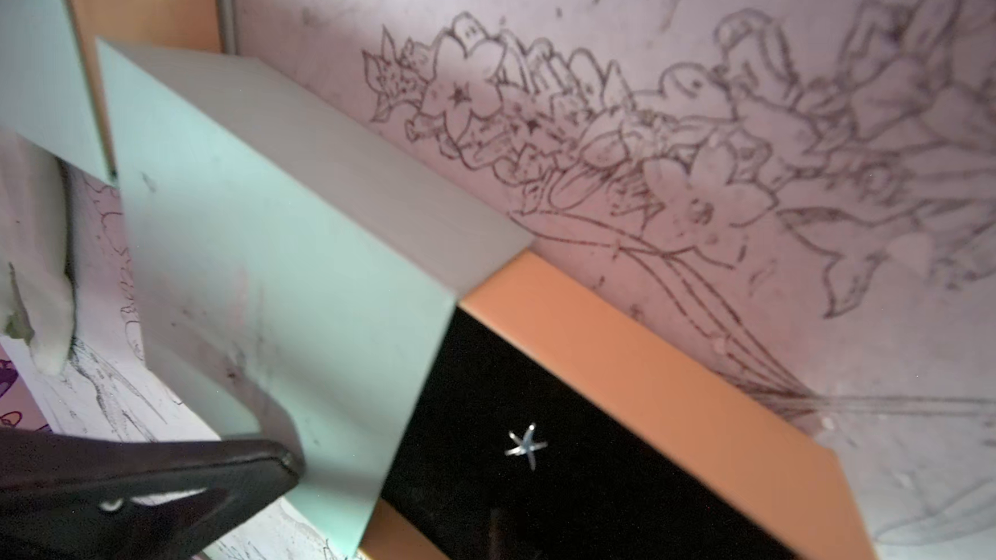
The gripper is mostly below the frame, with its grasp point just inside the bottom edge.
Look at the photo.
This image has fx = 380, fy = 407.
what in-plane offset gets the end effector aligned with the mint jewelry box at (283, 264) in the wrist cam view
=> Go 4.1 centimeters to the left and 6.2 centimeters up.
How far does the hand need to go straight ahead to be even with the mint jewelry box at (283, 264)?
=> 0.8 centimeters from the fingertips.
